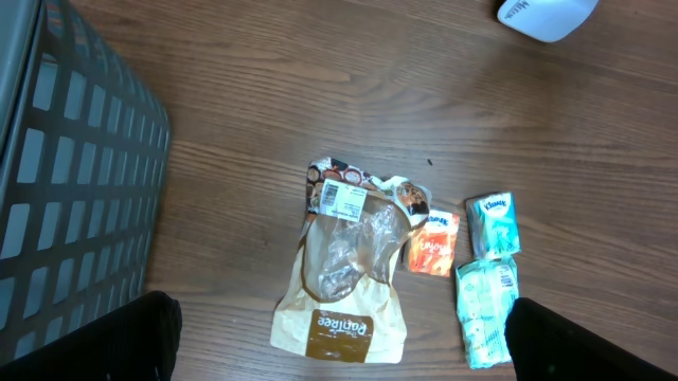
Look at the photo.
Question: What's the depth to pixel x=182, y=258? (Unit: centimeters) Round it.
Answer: roughly 40 cm

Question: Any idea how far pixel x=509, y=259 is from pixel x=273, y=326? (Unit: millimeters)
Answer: roughly 291 mm

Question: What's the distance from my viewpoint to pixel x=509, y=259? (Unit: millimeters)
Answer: roughly 416 mm

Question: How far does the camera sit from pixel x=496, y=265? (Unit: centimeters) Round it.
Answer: roughly 41 cm

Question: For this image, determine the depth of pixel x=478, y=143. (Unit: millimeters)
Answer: roughly 429 mm

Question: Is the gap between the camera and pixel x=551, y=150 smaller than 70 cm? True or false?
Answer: true

